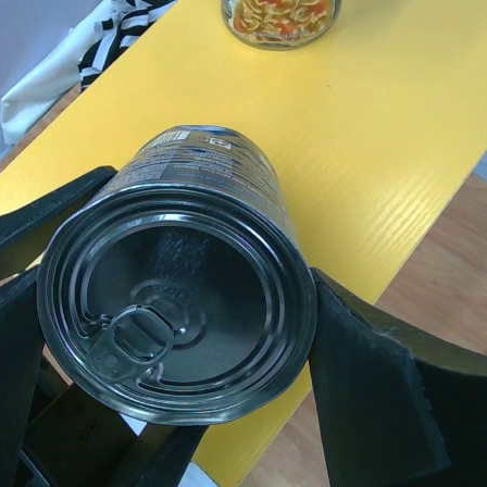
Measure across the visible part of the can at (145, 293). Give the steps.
Actual size ≈ 7.7 cm
Endpoints: (42, 329), (295, 242)
Size in pixels = √((295 − 42)² + (329 − 242)²) = 268 px
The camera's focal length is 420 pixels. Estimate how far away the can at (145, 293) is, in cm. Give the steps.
Distance from the camera = focal length × actual size / size in pixels = 420 × 7.7 / 268 = 12.1 cm
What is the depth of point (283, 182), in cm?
25.8
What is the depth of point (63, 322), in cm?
12.3
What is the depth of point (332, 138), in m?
0.26
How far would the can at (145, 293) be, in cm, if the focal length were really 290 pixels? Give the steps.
Distance from the camera = focal length × actual size / size in pixels = 290 × 7.7 / 268 = 8.3 cm
